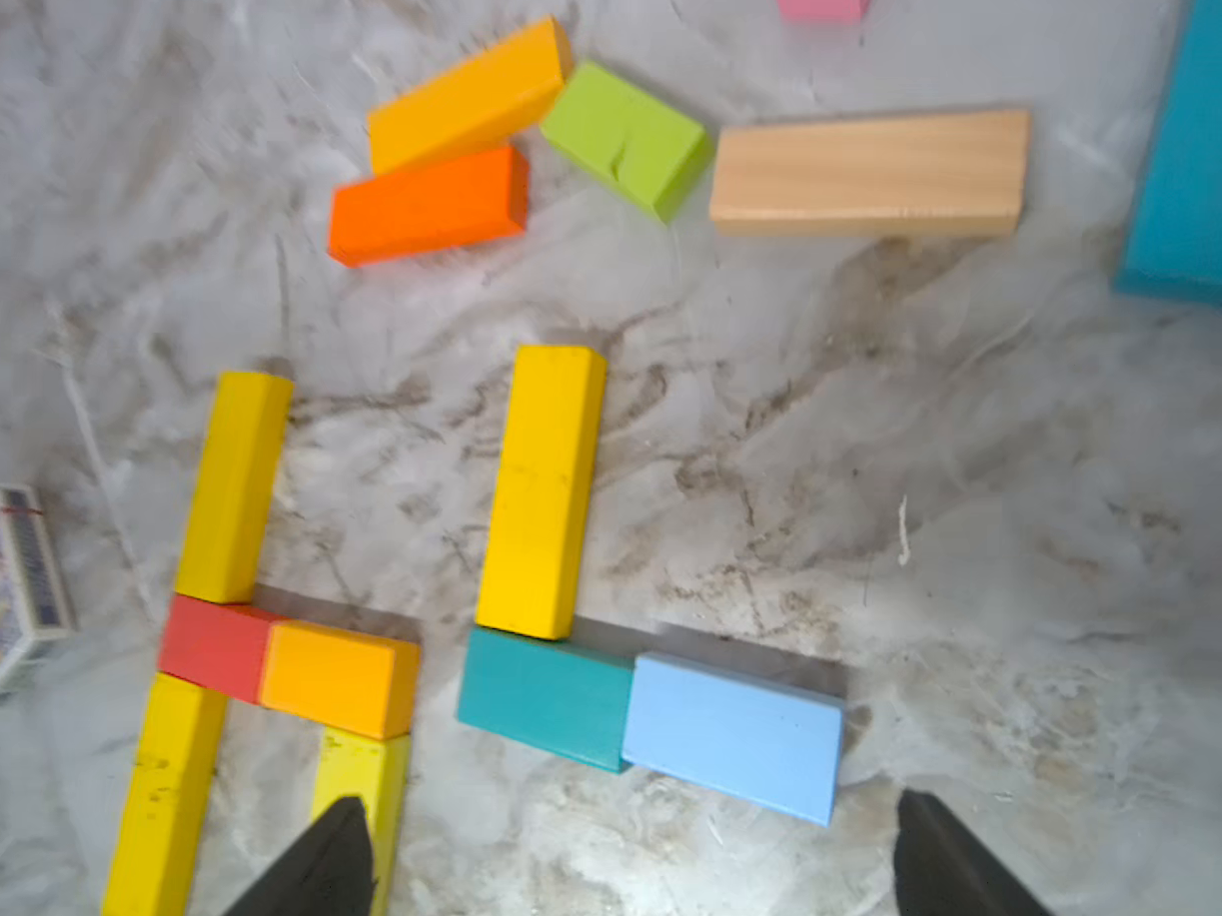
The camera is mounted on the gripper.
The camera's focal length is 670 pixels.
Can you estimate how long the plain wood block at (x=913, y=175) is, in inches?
Looks like 3.5 inches.
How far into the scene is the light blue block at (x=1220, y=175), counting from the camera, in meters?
Maybe 0.167 meters.
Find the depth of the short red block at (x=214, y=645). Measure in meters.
Estimated at 0.266 meters.
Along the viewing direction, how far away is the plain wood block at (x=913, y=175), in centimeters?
19.6 centimeters, roughly.
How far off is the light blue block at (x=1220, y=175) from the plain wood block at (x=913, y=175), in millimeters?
Roughly 71 millimeters.
